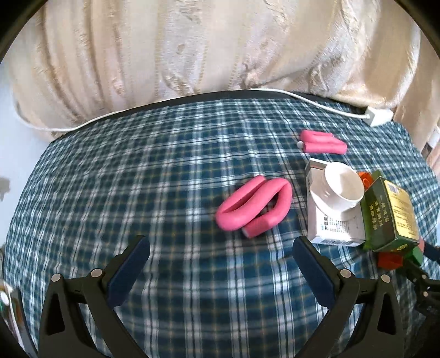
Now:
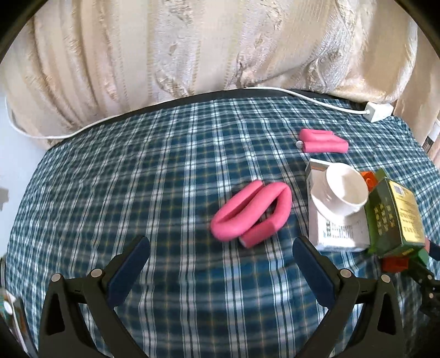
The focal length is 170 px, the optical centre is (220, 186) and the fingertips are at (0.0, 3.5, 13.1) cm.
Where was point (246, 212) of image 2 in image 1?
[249, 205]
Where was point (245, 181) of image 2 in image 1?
[248, 177]
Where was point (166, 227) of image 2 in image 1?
[172, 218]
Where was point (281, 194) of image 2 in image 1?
[282, 190]
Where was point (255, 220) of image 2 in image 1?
[257, 212]
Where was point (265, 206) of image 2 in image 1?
[266, 200]
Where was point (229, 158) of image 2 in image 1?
[233, 155]
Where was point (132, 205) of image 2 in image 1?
[138, 196]
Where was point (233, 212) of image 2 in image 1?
[236, 204]
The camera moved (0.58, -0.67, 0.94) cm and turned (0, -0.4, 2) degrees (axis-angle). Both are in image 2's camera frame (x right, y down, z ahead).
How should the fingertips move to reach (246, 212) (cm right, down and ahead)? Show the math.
In image 1: (249, 205)
Lens distortion: small
Corrected for the turn = (249, 205) rotated by (0, 0.4, -2) degrees = (251, 204)
Shift in y = 204 - 212 = -8 px, too small to triangulate
Depth by eye ≈ 14.0 cm
Right of the camera = (x - centre x) · depth / focal length = (246 - 220) · 14.0 / 170 = 2.1 cm
Down from the camera = (y - centre y) · depth / focal length = (212 - 186) · 14.0 / 170 = 2.1 cm
From the fingertips = (right, down, depth) - fingertips = (2.1, 2.1, 14.0) - (0.0, 3.5, 13.1) = (2.1, -1.4, 0.9) cm
Would closing now pinch that exact spot? maybe
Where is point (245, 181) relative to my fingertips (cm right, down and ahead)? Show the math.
In image 1: (248, 177)
Lens distortion: small
Corrected for the turn = (248, 177) rotated by (0, 0.4, -2) degrees = (249, 176)
Shift in y = 176 - 181 = -5 px, too small to triangulate
Depth by eye ≈ 18.4 cm
Right of the camera = (x - centre x) · depth / focal length = (245 - 220) · 18.4 / 170 = 2.7 cm
Down from the camera = (y - centre y) · depth / focal length = (181 - 186) · 18.4 / 170 = -0.5 cm
From the fingertips = (right, down, depth) - fingertips = (2.7, -0.5, 18.4) - (0.0, 3.5, 13.1) = (2.7, -4.0, 5.3) cm
Would closing now pinch that exact spot? no
